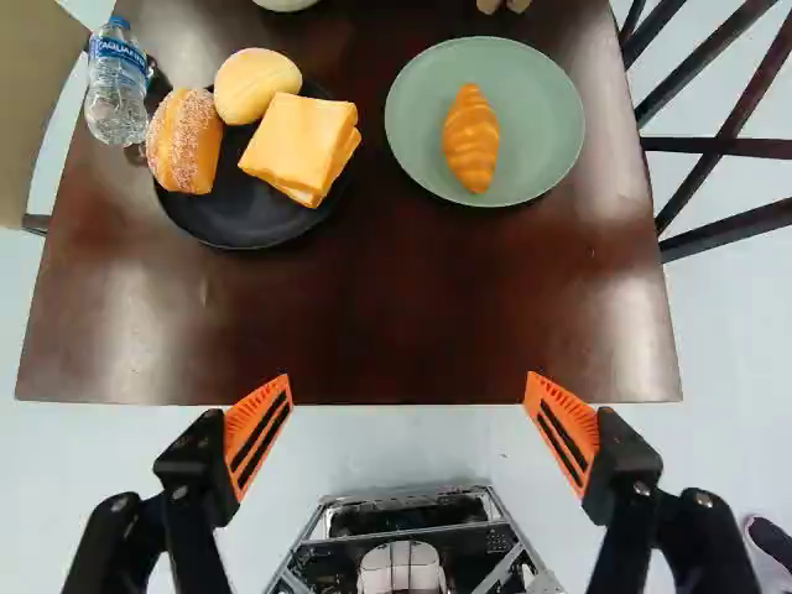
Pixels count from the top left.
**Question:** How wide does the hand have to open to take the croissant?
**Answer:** 7.0 cm

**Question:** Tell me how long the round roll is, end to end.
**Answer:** 10.7 cm

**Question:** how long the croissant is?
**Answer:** 13.3 cm

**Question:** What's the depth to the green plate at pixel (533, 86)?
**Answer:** 39.4 cm

